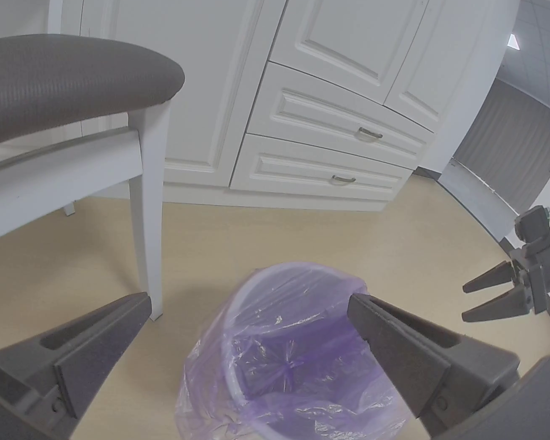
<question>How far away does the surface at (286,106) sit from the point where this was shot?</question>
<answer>19.5 inches</answer>
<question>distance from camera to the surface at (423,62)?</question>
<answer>20.2 inches</answer>
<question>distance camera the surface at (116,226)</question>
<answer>18.9 inches</answer>
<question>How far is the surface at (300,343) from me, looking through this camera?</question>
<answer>13.4 inches</answer>
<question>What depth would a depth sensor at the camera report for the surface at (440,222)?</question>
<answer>50.6 inches</answer>
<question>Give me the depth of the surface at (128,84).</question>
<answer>3.4 inches</answer>
